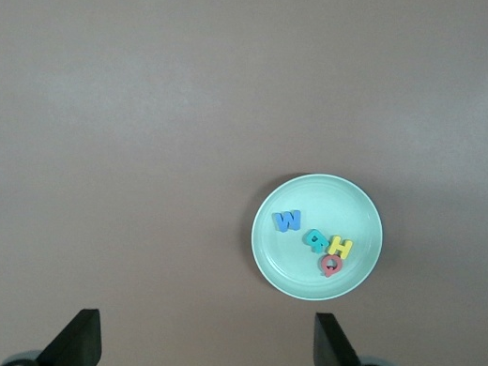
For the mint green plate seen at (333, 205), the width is 20 cm.
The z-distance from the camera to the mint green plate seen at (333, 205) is 57 cm.
